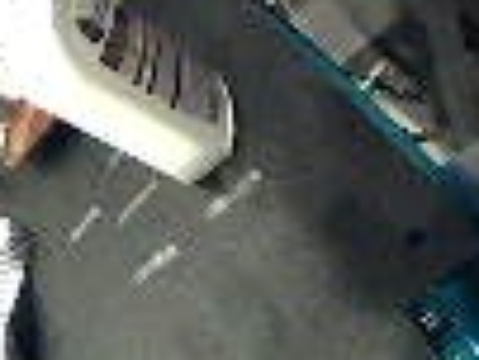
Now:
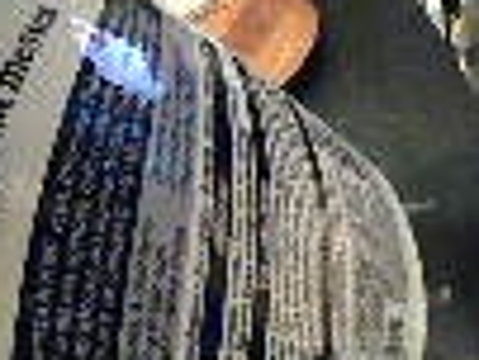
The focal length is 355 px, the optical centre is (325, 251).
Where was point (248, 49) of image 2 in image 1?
hidden
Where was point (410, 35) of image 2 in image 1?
out of view
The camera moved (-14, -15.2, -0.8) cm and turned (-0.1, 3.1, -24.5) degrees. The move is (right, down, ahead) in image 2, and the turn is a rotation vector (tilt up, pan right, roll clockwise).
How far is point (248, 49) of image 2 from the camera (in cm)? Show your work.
In image 1: hidden, so can't triangulate
Estimated depth ≈ 36.0 cm
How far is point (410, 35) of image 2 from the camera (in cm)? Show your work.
In image 1: out of view, so can't triangulate
Estimated depth ≈ 36.1 cm
